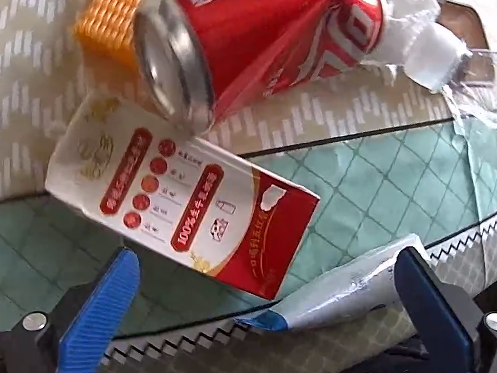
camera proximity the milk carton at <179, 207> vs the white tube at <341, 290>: The milk carton
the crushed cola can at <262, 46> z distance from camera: 4.5 inches
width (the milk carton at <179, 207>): 2.0 inches
